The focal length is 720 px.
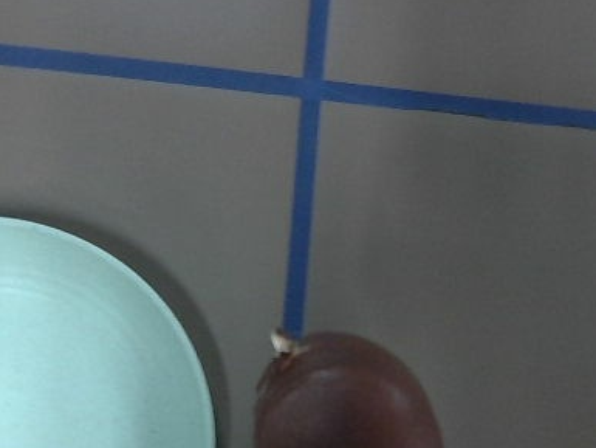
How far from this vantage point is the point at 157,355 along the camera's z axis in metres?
0.32

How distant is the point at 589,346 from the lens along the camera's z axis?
1.175 feet

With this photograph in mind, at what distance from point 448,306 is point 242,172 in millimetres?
120

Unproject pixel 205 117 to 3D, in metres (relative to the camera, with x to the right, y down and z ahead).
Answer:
(-0.044, -0.051, 0.345)

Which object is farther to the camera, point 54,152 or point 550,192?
point 550,192

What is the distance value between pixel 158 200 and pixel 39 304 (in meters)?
0.07

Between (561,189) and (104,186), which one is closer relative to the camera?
(104,186)

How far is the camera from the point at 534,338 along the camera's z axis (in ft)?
1.17

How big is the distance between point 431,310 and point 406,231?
0.04 meters

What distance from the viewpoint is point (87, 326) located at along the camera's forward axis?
327mm

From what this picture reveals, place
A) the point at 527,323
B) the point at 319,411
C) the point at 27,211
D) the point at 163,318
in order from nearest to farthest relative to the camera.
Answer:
1. the point at 319,411
2. the point at 163,318
3. the point at 27,211
4. the point at 527,323

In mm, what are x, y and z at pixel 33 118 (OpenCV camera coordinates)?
(-123, -49, 336)

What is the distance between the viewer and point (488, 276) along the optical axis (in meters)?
0.35

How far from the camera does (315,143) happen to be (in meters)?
0.35

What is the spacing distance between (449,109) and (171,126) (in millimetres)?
137

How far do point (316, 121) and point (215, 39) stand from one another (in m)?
0.06

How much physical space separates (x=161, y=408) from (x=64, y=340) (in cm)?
5.4

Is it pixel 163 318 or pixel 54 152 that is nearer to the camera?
pixel 163 318

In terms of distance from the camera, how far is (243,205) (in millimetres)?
344

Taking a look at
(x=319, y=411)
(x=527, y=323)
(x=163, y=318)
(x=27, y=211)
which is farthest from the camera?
(x=527, y=323)

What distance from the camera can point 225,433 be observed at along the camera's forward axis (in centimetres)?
33.4

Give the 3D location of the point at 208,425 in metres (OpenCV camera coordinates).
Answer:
(-0.039, 0.088, 0.308)

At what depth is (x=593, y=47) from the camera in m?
0.37
